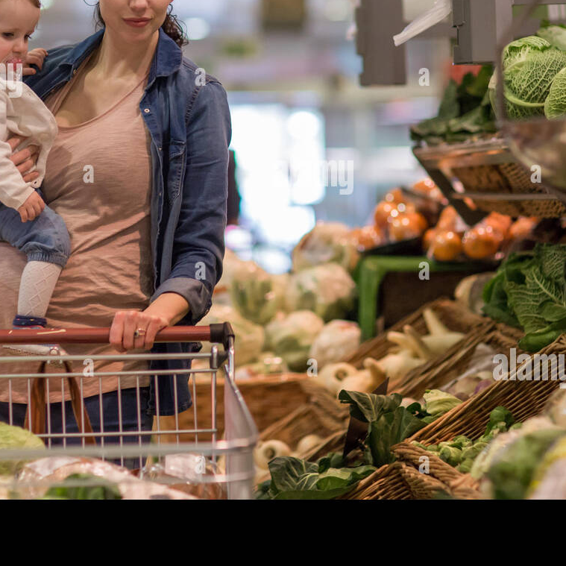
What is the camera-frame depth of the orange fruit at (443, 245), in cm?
359.4
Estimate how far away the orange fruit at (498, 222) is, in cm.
352.9
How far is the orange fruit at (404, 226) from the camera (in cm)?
402.0
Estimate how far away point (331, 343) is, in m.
3.738
